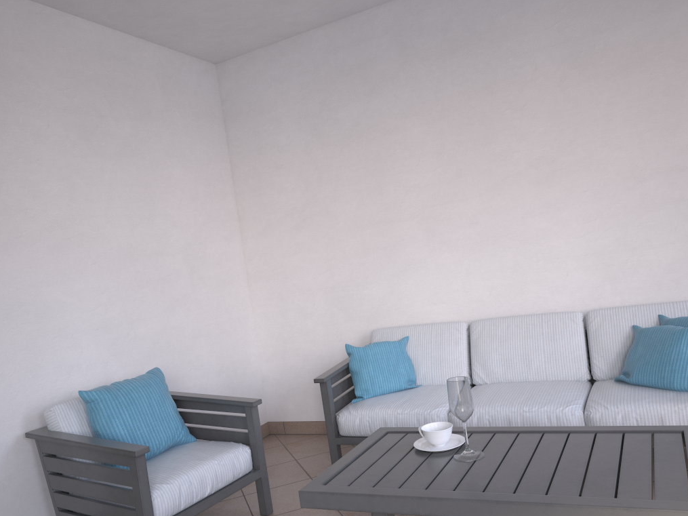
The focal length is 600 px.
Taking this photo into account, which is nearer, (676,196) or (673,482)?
(673,482)

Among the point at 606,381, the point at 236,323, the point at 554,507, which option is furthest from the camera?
the point at 236,323

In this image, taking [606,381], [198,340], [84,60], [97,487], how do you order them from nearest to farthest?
1. [97,487]
2. [606,381]
3. [84,60]
4. [198,340]

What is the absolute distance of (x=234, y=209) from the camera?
15.2 ft

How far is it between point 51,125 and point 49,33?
53 cm

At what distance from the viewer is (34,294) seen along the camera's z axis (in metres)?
3.07

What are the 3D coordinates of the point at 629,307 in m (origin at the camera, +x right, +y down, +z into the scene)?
(1.56, 0.27, 3.28)

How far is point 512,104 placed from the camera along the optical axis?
12.1ft

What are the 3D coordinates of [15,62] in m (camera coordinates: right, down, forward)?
(-1.72, -1.03, 3.15)

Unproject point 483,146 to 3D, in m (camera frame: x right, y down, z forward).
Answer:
(0.88, -0.70, 3.77)

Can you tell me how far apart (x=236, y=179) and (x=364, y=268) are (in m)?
1.27

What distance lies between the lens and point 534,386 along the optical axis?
3.24m

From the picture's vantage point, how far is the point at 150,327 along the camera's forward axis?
3.73m

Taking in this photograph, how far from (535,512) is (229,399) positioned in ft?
6.11

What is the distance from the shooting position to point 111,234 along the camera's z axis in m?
3.56

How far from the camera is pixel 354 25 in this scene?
412 centimetres

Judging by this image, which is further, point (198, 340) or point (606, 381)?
point (198, 340)

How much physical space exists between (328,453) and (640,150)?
8.70ft

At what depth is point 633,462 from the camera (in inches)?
75.3

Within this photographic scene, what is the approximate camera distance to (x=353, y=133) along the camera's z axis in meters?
4.17

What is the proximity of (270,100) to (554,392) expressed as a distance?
9.32ft

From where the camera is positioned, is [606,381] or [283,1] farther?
[283,1]

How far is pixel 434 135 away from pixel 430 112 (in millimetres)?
154
